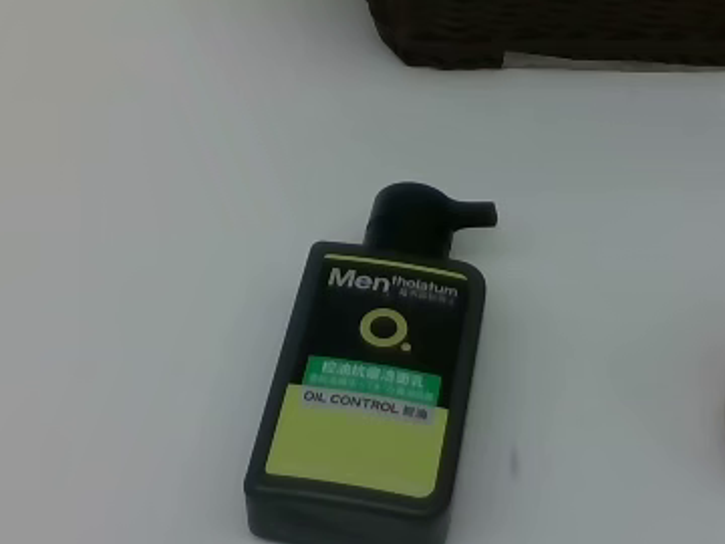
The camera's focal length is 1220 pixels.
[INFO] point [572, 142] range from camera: 507 mm
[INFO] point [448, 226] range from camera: 449 mm
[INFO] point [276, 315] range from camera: 450 mm
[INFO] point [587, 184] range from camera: 493 mm
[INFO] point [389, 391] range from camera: 386 mm
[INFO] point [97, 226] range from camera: 476 mm
